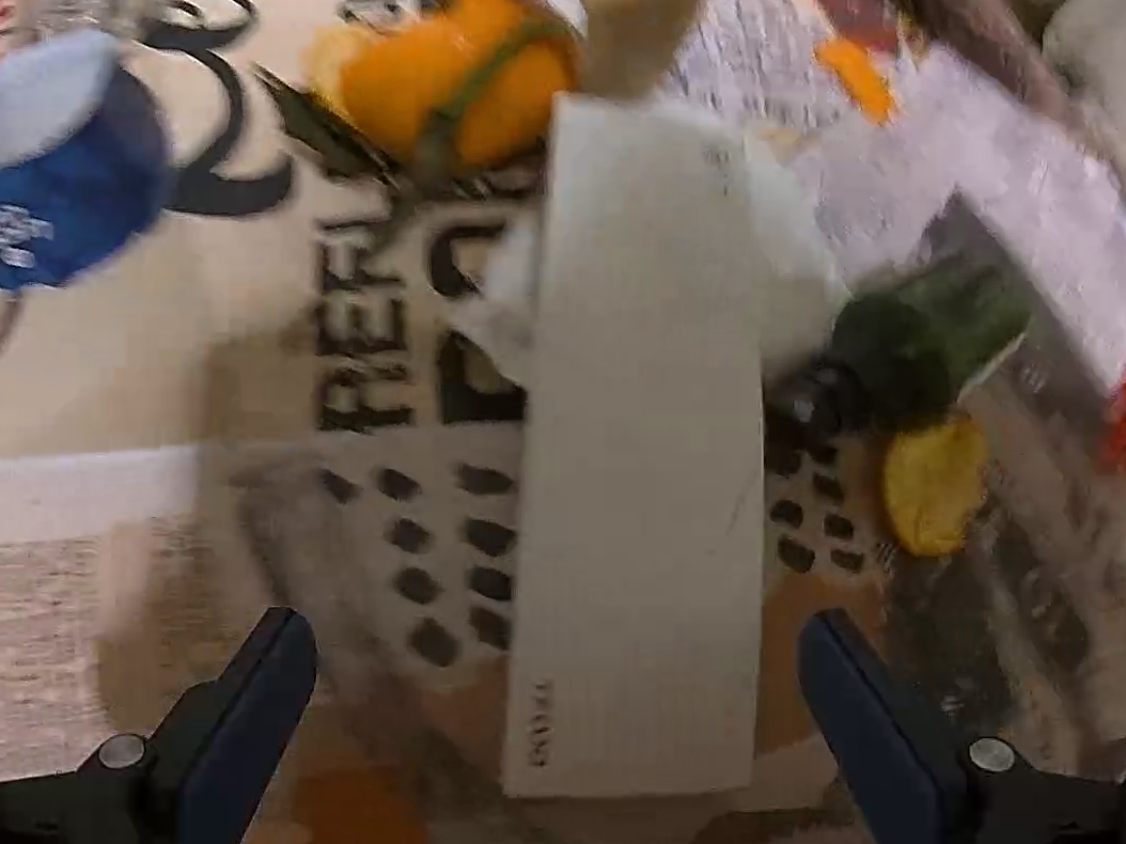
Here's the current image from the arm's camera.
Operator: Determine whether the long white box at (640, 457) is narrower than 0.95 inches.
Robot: no
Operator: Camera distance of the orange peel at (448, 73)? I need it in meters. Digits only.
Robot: 0.137
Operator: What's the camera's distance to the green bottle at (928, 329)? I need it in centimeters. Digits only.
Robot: 14.3
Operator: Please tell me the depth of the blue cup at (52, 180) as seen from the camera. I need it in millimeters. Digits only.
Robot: 116
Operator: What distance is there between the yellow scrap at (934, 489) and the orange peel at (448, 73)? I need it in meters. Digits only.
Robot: 0.166
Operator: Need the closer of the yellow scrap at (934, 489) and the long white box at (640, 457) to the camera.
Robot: long white box
